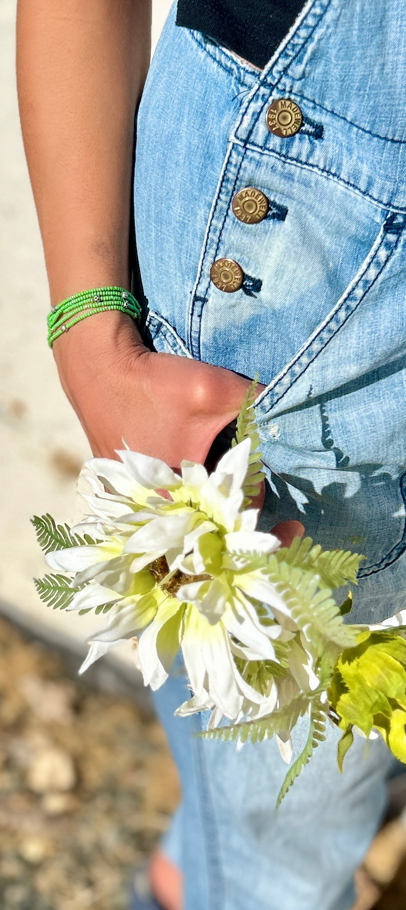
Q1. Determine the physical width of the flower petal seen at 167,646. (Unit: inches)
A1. 0.9 in

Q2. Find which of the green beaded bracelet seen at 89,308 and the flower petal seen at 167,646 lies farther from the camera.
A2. the green beaded bracelet

